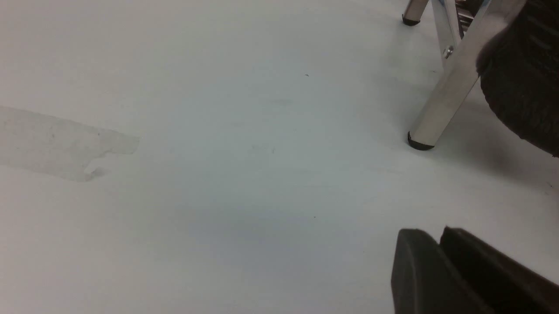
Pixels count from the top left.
Looking at this photo, what's the depth of the spot at (128, 19), in inches? Round it. Return JSON.

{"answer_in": 15}

Range to the shelf leg @ (441, 96), in inches? Round it. Return JSON.

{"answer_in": 12}

Can you tell how far the spot at (320, 200) is from the camera, in inches? Round it. Return JSON.

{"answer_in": 11}

I'd like the distance from the camera to the spot at (422, 165). In inches, please. Round it. Return JSON.

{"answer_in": 13}

